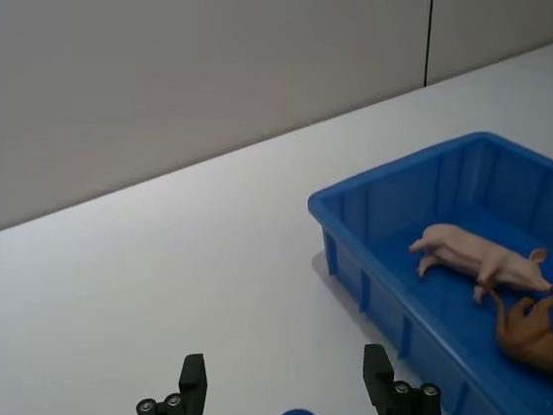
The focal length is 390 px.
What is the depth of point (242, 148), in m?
0.52
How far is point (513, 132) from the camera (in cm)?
45.8
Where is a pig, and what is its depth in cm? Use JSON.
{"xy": [449, 246], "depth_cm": 28.9}
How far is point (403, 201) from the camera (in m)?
0.32
